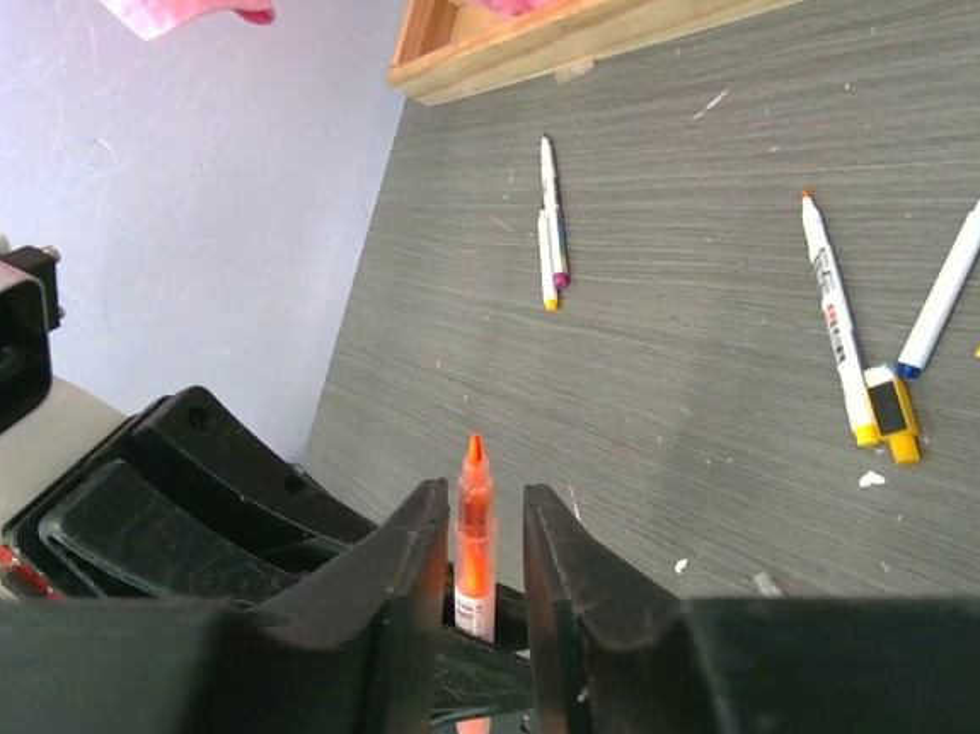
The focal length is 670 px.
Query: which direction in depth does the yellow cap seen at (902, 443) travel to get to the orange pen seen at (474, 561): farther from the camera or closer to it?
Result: closer
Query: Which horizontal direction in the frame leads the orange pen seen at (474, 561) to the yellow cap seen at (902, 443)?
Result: right
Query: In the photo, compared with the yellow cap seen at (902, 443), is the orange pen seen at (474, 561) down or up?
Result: down
